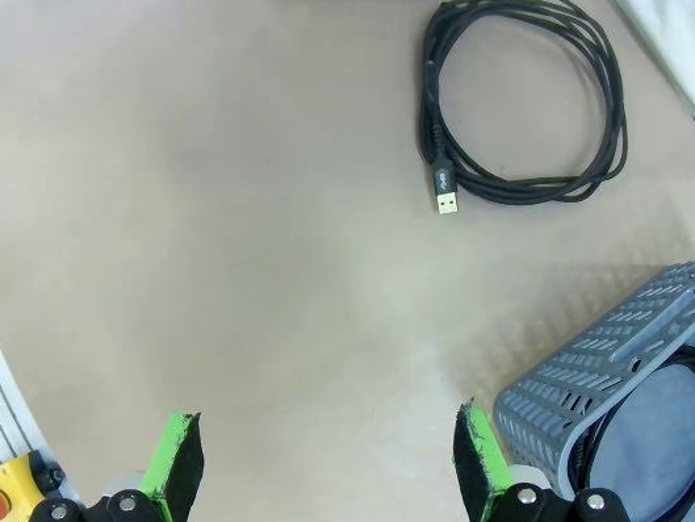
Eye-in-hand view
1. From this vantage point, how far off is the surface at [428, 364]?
306 millimeters.
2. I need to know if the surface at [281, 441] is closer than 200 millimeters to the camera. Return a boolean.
False
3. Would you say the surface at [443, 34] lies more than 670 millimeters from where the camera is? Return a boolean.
False
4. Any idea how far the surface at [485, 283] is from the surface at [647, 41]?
275 millimeters.
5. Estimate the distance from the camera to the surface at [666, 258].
320 millimeters.
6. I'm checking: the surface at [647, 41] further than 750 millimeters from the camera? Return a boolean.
False
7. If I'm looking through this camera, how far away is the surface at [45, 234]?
304 millimeters.
